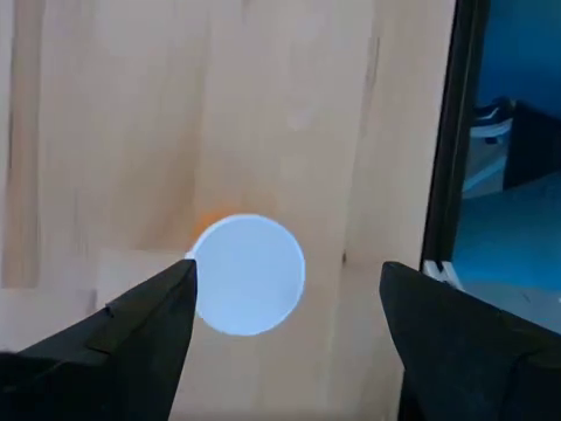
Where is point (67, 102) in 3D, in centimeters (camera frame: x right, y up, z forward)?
(-10.6, 5.3, 18.1)

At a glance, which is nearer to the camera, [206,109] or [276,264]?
[276,264]

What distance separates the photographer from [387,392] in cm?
25.5

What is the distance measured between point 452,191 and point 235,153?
142mm

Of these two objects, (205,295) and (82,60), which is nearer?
(205,295)

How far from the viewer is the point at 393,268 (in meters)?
0.102

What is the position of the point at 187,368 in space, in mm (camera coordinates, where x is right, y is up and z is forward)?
(-54, -91, 214)

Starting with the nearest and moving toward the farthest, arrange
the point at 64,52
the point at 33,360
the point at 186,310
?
the point at 33,360
the point at 186,310
the point at 64,52

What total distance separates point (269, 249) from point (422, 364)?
78mm

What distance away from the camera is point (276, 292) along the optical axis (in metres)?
0.154

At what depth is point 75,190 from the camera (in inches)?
7.36

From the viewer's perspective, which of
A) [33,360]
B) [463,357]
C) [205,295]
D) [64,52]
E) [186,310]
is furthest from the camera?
[64,52]

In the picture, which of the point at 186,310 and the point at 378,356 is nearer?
the point at 186,310

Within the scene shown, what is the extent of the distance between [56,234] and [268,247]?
0.115m

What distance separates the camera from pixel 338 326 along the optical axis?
0.239 m

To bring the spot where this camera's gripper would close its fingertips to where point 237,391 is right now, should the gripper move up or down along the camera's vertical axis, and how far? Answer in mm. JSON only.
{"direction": "down", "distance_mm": 88}

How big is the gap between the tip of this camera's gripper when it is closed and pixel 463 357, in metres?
0.048

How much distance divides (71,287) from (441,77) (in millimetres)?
246

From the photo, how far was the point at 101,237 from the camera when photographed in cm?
19.3

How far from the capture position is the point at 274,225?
0.149m

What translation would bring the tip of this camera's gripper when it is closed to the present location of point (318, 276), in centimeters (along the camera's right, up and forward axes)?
(1.8, -2.0, 12.1)

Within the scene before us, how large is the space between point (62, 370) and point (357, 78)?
0.215 m

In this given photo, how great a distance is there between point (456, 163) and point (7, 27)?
0.259m

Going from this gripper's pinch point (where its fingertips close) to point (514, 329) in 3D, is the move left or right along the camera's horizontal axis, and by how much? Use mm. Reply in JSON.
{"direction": "right", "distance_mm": 37}

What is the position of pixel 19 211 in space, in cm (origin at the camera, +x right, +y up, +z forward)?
(-13.0, 0.0, 18.1)

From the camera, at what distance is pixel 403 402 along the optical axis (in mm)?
260

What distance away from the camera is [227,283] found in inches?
5.91
